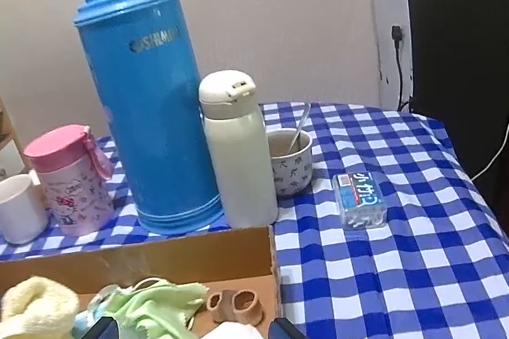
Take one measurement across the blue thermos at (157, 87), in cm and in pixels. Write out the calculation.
Actual size ≈ 11.7 cm
Edge pixels: (103, 106), (198, 74)
Size in pixels = √((198 - 103)² + (106 - 74)²) = 100 px
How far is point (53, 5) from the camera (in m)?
1.083
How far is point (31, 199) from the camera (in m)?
0.584
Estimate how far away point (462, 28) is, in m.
0.675
